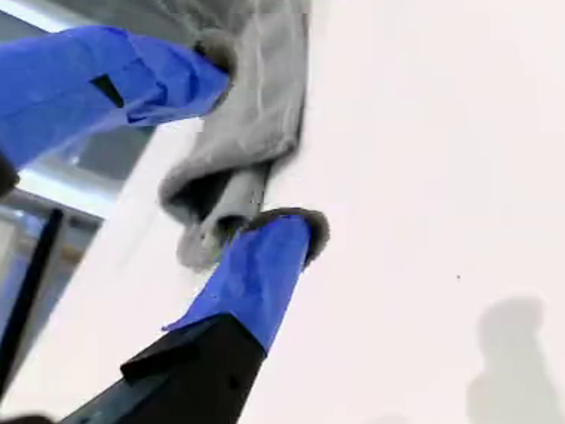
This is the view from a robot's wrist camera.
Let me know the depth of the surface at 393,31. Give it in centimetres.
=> roughly 28.0 centimetres
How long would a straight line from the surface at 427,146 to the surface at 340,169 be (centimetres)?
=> roughly 6.2 centimetres
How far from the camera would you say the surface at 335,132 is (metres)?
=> roughly 0.293 metres
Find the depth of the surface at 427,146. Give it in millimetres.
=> roughly 217 millimetres
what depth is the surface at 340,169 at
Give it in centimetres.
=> roughly 27.4 centimetres
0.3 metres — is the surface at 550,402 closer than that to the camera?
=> yes
